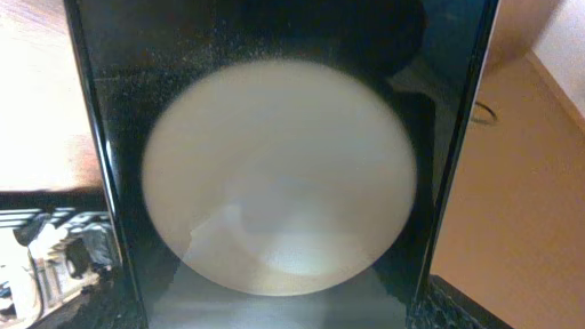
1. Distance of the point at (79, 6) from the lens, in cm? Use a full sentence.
The point at (79, 6) has a depth from the camera of 6.4 cm.
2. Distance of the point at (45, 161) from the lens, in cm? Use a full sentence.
The point at (45, 161) has a depth from the camera of 39.2 cm.
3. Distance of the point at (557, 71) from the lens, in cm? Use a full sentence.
The point at (557, 71) has a depth from the camera of 82.3 cm.
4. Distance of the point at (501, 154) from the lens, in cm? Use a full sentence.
The point at (501, 154) has a depth from the camera of 87.0 cm.
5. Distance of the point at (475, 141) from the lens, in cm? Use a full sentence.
The point at (475, 141) has a depth from the camera of 89.5 cm.
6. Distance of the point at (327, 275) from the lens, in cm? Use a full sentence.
The point at (327, 275) has a depth from the camera of 8.9 cm.
